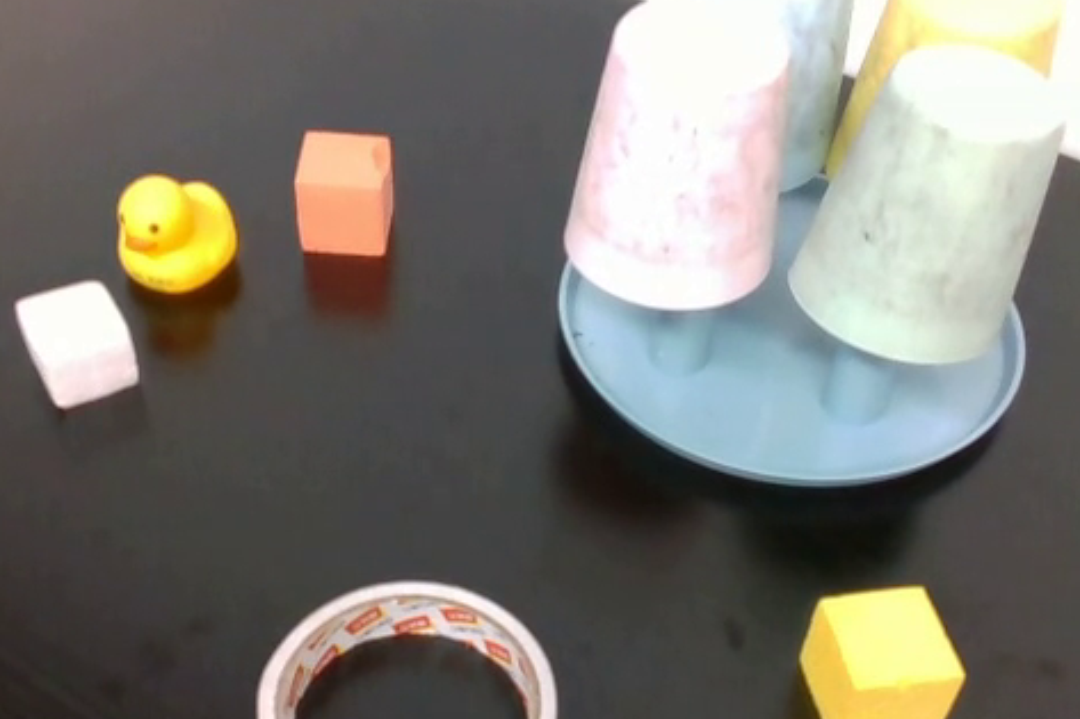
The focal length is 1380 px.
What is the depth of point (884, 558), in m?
0.501
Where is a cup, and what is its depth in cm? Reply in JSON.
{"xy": [930, 206], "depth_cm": 44.4}
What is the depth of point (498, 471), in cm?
51.8
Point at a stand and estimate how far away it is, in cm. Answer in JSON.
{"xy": [793, 437], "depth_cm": 53.2}
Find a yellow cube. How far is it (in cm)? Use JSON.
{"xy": [882, 663], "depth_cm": 42.5}
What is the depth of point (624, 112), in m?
0.466
